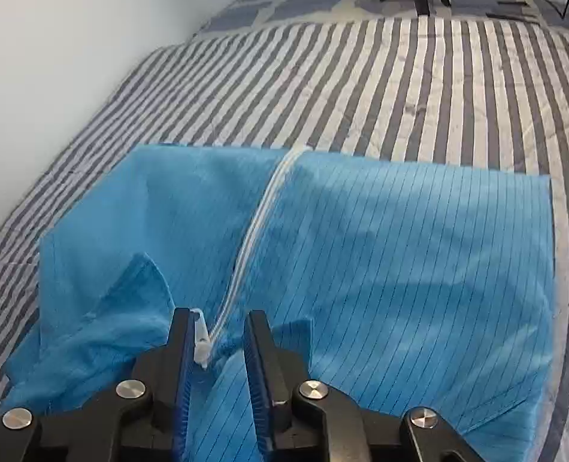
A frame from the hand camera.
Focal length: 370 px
### Okay, the light blue pinstriped garment near x=387, y=274 versus the striped bed near x=447, y=82: which one's closer to the camera?
light blue pinstriped garment

### Where along the depth axis is point x=464, y=323, counting from the camera? (in inches) Round it. Just the number.
6

### point x=297, y=392 or point x=486, y=56 nearer to camera
point x=297, y=392

### Is point x=317, y=224 or is point x=109, y=155 the farther one from the camera?
point x=109, y=155

### Has point x=518, y=290 got more than 3 inches of space between it and the camera? Return a boolean.
True

### Depth of point x=450, y=286 from the viewer? (in inches) Round it. Just the number.
7

